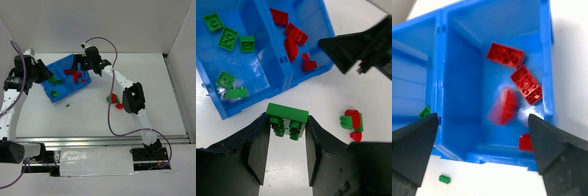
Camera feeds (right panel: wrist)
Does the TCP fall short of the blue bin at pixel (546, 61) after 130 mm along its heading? No.
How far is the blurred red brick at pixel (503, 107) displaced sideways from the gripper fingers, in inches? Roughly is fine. right: 1
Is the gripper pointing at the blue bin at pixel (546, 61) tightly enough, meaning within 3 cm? No.
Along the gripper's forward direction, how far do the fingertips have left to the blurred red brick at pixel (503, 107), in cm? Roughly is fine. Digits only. 7
